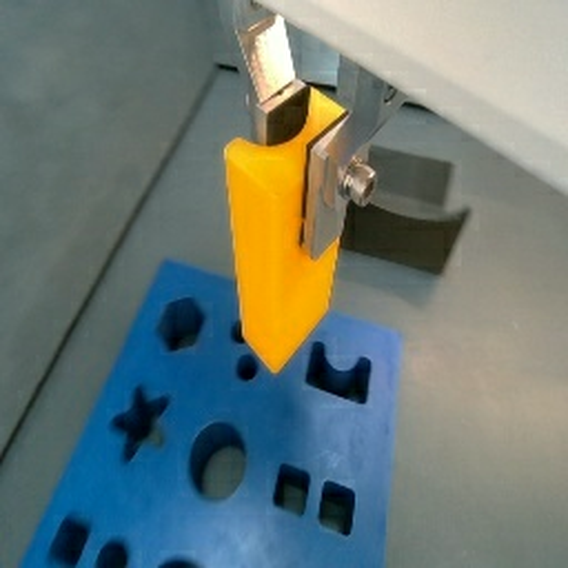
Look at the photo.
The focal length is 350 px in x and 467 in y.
Need the closer of the point at (x=515, y=174) and the point at (x=76, y=203) to the camera.
point at (x=76, y=203)
Any idea how far the point at (x=327, y=214) is from the point at (x=515, y=174), in inches? Digits only.
17.6
Looking at this photo, what's the depth of the point at (x=327, y=214), in inches? Digits only.
5.3
